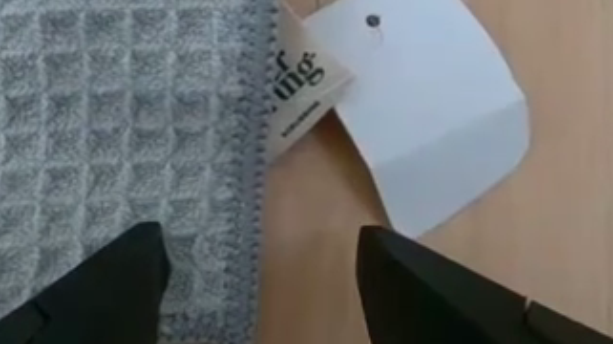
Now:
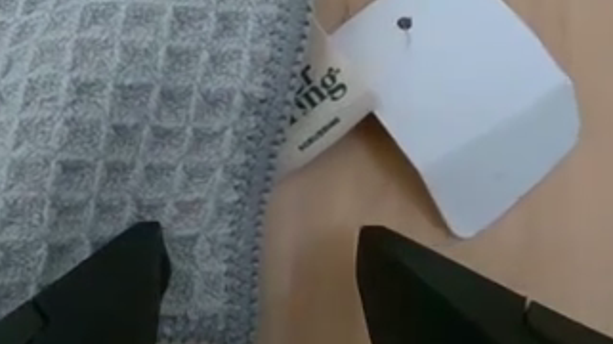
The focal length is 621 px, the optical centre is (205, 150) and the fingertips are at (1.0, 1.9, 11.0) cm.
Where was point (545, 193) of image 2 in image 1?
[495, 198]
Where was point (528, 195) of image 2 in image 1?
[472, 200]
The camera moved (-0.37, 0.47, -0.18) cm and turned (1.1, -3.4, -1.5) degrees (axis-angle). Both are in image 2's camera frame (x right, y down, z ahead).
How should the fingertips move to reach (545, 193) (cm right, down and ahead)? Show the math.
In image 1: (495, 198)
Lens distortion: small
Without the rotation = (495, 198) rotated by (-1.1, 3.4, 1.5) degrees = (540, 220)
Disparity in y = 220 - 193 = 27 px
Pixels from centre = 220 - 150 = 70 px
Depth = (focal length × move down - pixels from centre × move ahead) / disparity = (621 × 0.47 - 70 × (-0.18)) / 27 = (291.87 - (-12.6)) / 27 = 304.47 / 27 = 11.3 cm
Right of the camera = (x - centre x) × depth / focal length = (545 - 205) × 11.3 / 621 = 6.2 cm
Down from the camera = (y - centre y) × depth / focal length = (193 - 150) × 11.3 / 621 = 0.8 cm
Offset = (right, down, depth) - fingertips = (6.2, 0.8, 11.3) - (1.0, 1.9, 11.0) = (5.2, -1.1, 0.3) cm
Would the fingertips close on that exact spot? no
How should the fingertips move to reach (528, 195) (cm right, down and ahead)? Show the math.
In image 1: (472, 200)
Lens distortion: small
Without the rotation = (472, 200) rotated by (-1.1, 3.4, 1.5) degrees = (516, 221)
Disparity in y = 221 - 195 = 26 px
Pixels from centre = 221 - 150 = 71 px
Depth = (focal length × move down - pixels from centre × move ahead) / disparity = (621 × 0.47 - 71 × (-0.18)) / 26 = (291.87 - (-12.78)) / 26 = 304.65 / 26 = 11.7 cm
Right of the camera = (x - centre x) × depth / focal length = (528 - 205) × 11.7 / 621 = 6.1 cm
Down from the camera = (y - centre y) × depth / focal length = (195 - 150) × 11.7 / 621 = 0.8 cm
Offset = (right, down, depth) - fingertips = (6.1, 0.8, 11.7) - (1.0, 1.9, 11.0) = (5.1, -1.1, 0.7) cm
Would the fingertips close on that exact spot? no
